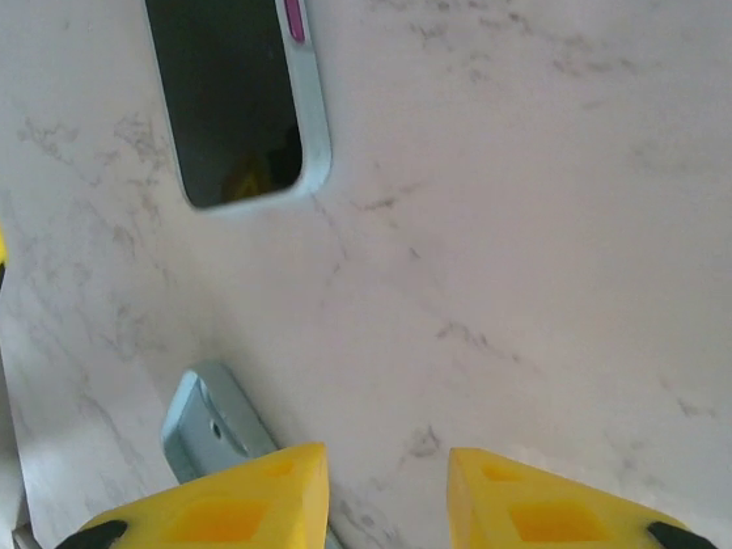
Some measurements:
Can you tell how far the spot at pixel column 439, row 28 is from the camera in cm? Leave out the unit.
12.4

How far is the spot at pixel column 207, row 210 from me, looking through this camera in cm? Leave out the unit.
18.7

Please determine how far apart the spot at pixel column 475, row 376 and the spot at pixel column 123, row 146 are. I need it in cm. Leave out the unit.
19.9

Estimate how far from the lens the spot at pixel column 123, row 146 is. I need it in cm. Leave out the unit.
24.3

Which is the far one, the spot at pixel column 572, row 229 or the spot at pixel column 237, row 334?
spot at pixel column 237, row 334

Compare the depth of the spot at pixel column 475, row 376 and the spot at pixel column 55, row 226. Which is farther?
spot at pixel column 55, row 226

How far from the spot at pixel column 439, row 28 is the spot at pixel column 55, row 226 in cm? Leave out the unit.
28.9

